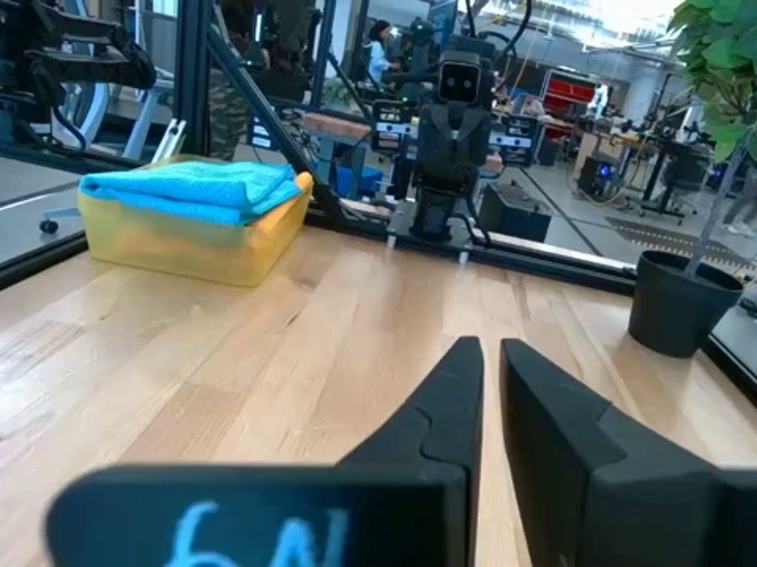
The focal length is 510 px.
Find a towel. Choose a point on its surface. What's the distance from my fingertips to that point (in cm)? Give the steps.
Where the fingertips would meet: at (488, 371), depth ≈ 10.9 cm
Towel: at (221, 194), depth ≈ 48.2 cm
Ahead = object depth − fingertip depth = 48.2 − 10.9 = 37.3 cm
Right of the fingertips ≈ -21.6 cm
Down from the fingertips ≈ -10.3 cm
Total distance = √(ahead² + right² + down²) = √(37.3² + (-21.6)² + (-10.3)²) = 44.3 cm
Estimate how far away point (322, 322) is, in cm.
49.1
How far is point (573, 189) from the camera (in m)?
4.69
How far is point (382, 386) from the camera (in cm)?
41.5
